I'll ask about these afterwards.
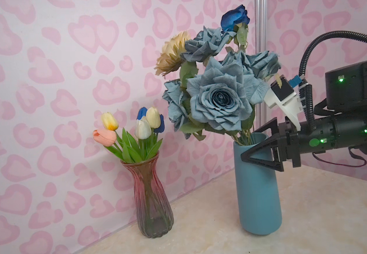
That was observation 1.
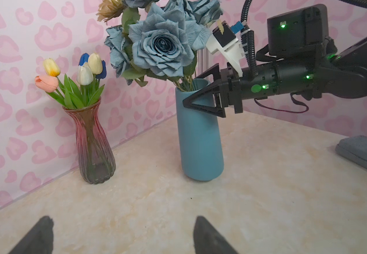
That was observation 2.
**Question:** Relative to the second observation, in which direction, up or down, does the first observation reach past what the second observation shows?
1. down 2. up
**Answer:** 2

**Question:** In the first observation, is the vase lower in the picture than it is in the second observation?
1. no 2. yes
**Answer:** 2

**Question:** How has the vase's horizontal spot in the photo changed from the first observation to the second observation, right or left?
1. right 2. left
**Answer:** 2

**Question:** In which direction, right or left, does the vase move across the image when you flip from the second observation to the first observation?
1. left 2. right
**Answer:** 2

